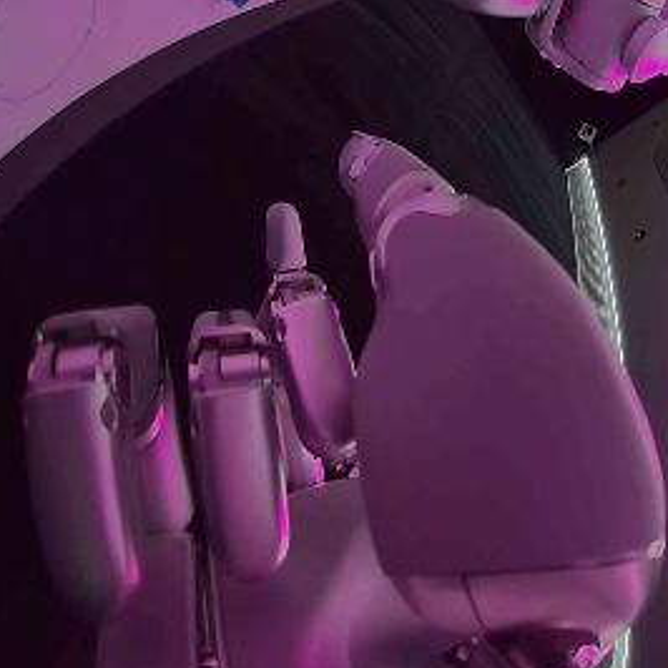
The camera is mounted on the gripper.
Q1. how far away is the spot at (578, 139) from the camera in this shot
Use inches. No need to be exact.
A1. It's about 78 in away.

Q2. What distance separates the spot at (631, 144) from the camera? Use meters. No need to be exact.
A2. Estimated at 1.57 m.

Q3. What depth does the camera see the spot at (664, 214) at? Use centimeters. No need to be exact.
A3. Its depth is about 123 cm.

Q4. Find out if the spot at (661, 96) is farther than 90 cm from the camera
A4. yep

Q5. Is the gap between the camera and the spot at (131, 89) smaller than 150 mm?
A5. nope

